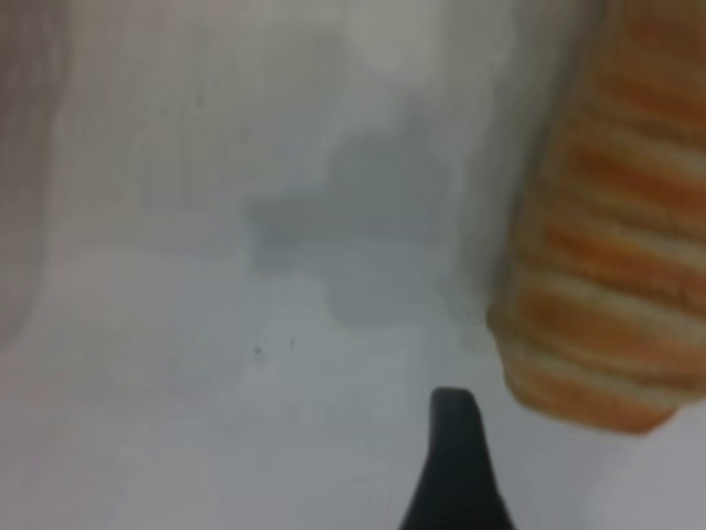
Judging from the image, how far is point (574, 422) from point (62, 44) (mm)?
Estimated: 160 millimetres.

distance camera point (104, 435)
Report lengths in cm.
The depth is 20.8 centimetres.

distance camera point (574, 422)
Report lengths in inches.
The depth is 7.0 inches.

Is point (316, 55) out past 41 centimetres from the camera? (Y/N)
N.

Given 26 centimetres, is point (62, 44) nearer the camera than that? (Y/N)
Y.

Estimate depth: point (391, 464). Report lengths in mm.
The camera is 221 millimetres from point (391, 464).

